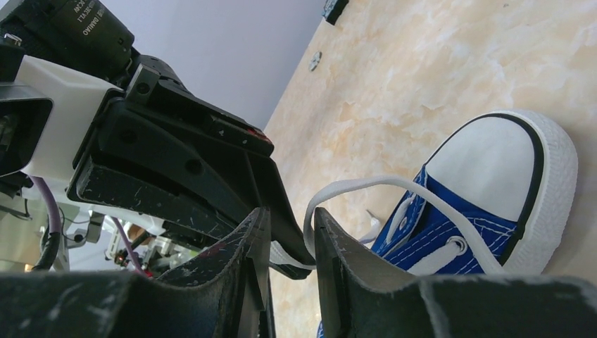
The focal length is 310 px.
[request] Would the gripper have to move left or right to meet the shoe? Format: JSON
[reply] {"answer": "right"}
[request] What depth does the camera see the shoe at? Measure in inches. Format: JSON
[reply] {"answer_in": 5.8}
